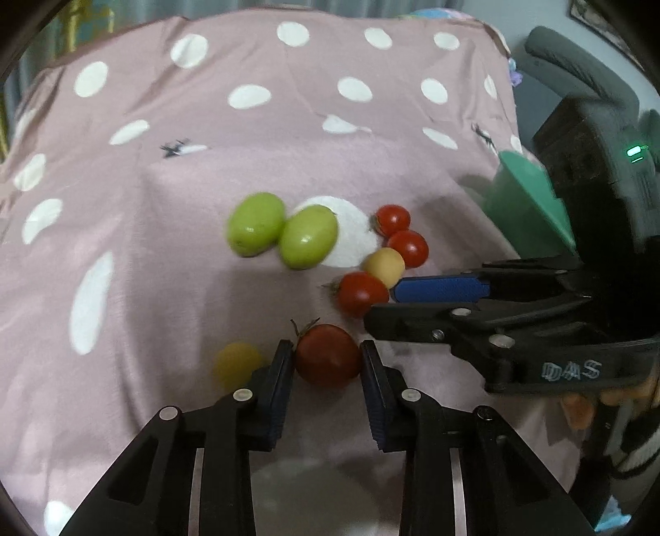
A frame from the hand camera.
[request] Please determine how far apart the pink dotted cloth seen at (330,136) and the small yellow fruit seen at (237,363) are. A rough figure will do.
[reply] roughly 22 centimetres
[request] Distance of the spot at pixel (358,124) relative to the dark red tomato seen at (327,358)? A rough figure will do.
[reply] roughly 34 centimetres
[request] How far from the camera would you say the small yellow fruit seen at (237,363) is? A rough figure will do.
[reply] roughly 12 centimetres
